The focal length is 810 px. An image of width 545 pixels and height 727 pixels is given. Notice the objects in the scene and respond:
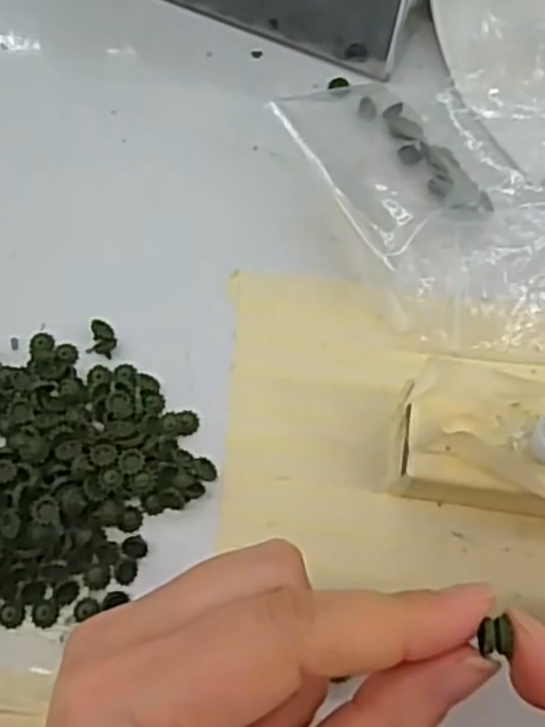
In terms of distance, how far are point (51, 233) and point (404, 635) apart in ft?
0.630

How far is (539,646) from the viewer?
0.165 metres

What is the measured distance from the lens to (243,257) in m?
0.284

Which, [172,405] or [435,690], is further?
[172,405]

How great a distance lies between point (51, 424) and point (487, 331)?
0.474ft

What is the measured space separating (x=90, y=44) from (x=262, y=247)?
0.113m

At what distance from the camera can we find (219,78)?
0.308 m

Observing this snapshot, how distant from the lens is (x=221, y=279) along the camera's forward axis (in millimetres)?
282

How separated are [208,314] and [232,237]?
30mm

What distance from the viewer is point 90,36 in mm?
316

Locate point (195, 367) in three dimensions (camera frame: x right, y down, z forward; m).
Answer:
(-0.026, 0.001, 0.273)

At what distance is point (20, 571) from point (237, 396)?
0.280ft

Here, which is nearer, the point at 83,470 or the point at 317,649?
the point at 317,649

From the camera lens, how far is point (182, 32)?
0.315 m

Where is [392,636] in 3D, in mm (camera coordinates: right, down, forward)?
(24, 54, 163)

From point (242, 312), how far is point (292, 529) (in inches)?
2.95

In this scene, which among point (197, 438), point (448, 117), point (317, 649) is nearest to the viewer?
point (317, 649)

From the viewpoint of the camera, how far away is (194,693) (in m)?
0.155

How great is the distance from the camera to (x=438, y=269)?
27.4 centimetres

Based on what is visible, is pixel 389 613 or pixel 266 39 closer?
pixel 389 613

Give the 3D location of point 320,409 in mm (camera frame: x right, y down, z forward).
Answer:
(16, 15, 267)

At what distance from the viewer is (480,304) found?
0.269 m

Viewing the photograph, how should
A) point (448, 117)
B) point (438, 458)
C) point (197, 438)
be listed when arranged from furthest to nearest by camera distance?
point (448, 117), point (197, 438), point (438, 458)
